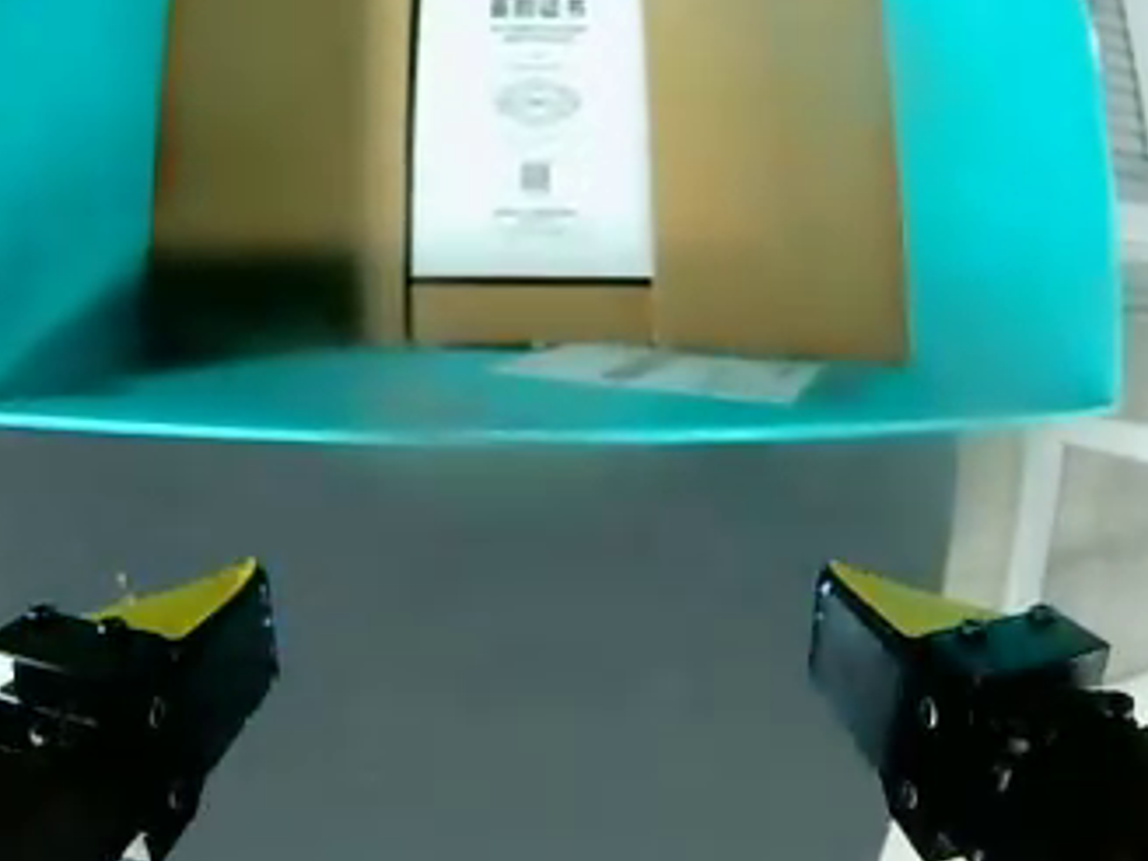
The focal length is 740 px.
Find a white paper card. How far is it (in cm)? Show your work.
Location: (533, 190)
Edges: (414, 119), (645, 119)
Span in pixels = 645 - 414 = 231 px
Actual span ≈ 11.1 cm
Depth = focal length · actual span / span in pixels = 740 · 11.1 / 231 = 35.6 cm
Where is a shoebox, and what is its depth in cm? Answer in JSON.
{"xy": [572, 85], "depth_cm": 34.5}
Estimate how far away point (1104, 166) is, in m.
0.200
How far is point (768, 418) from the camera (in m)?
0.203
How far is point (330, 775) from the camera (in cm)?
35.0
